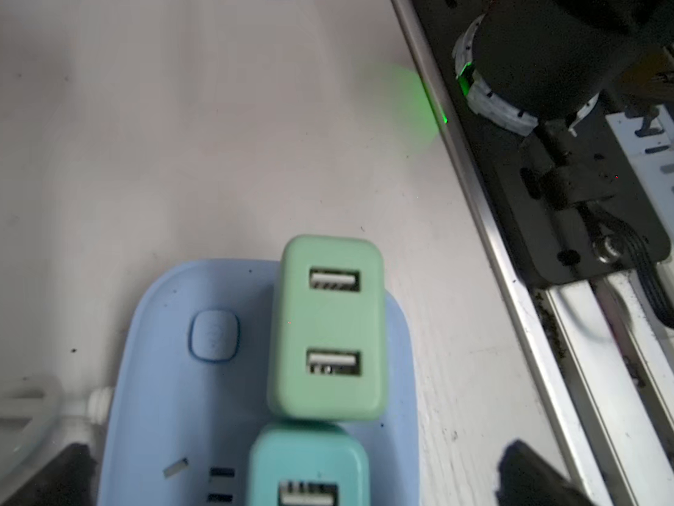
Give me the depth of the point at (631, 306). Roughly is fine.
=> About 20 centimetres
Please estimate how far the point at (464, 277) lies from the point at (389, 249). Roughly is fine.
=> About 4 centimetres
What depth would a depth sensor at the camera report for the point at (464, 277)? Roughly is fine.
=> About 19 centimetres
